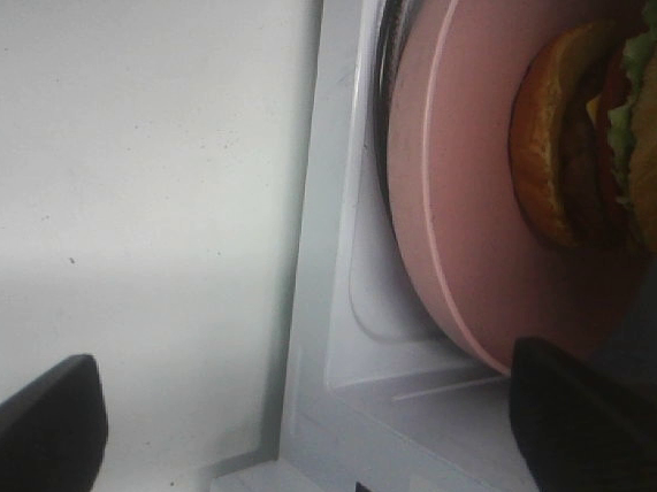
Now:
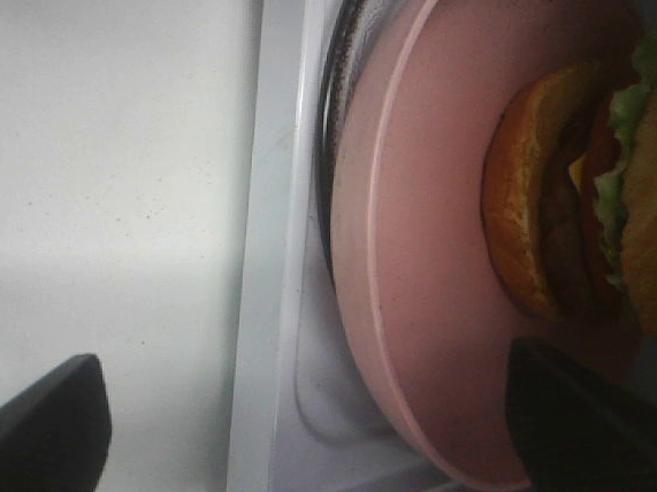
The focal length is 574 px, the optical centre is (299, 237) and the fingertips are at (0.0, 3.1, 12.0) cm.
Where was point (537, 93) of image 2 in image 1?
[560, 44]
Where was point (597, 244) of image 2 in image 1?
[609, 169]
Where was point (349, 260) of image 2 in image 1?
[403, 169]
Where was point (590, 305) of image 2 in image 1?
[602, 227]
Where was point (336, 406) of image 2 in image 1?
[383, 311]
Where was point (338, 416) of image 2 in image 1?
[385, 320]
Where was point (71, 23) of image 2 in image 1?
out of view
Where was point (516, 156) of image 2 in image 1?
[541, 98]
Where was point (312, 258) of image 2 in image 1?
[366, 181]
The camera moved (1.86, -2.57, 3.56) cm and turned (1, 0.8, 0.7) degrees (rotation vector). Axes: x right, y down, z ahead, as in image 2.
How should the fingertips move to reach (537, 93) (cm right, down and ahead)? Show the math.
Same point in image 1: (560, 44)
Lens distortion: small
Without the rotation = (560, 44) rotated by (-1, -0.8, -0.7) degrees = (547, 53)
Disparity in y = 53 - 93 = -40 px
Pixels from centre = 53 - 237 = -184 px
Depth = (focal length × move down - pixels from centre × move ahead) / disparity = (574 × (-2.57) - (-184) × 3.56) / (-40) = (-1475.18 - (-655.04)) / (-40) = -820.14 / (-40) = 20.5 cm
Right of the camera ≈ 8.4 cm
Down from the camera ≈ -5.1 cm
From the fingertips = (right, down, depth) - fingertips = (8.4, -5.1, 20.5) - (0.0, 3.1, 12.0) = (8.4, -8.2, 8.5) cm
Between the fingers? no
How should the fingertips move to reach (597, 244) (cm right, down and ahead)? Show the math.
Same point in image 1: (609, 169)
Lens distortion: small
Without the rotation = (609, 169) rotated by (-1, -0.8, -0.7) degrees = (597, 176)
Disparity in y = 176 - 244 = -68 px
Pixels from centre = 176 - 237 = -61 px
Depth = (focal length × move down - pixels from centre × move ahead) / disparity = (574 × (-2.57) - (-61) × 3.56) / (-68) = (-1475.18 - (-217.16)) / (-68) = -1258.02 / (-68) = 18.5 cm
Right of the camera = (x - centre x) × depth / focal length = (597 - 299) × 18.5 / 574 = 9.6 cm
Down from the camera = (y - centre y) × depth / focal length = (244 - 237) × 18.5 / 574 = 0.2 cm
From the fingertips = (right, down, depth) - fingertips = (9.6, 0.2, 18.5) - (0.0, 3.1, 12.0) = (9.6, -2.9, 6.5) cm
Between the fingers? no
